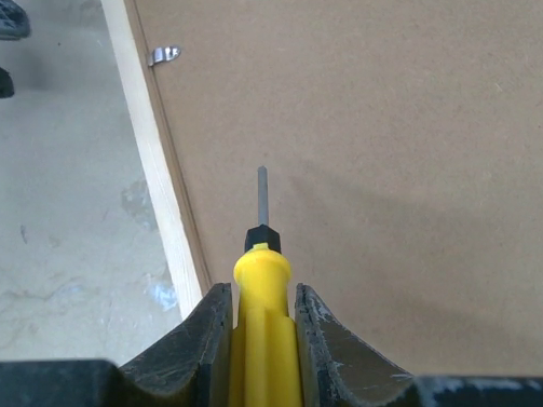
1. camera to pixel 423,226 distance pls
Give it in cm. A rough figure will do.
21cm.
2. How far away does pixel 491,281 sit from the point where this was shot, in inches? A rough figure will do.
8in.
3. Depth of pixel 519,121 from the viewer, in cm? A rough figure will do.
20cm.
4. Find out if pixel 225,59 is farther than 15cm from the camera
Yes.
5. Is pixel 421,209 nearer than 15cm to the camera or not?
No.
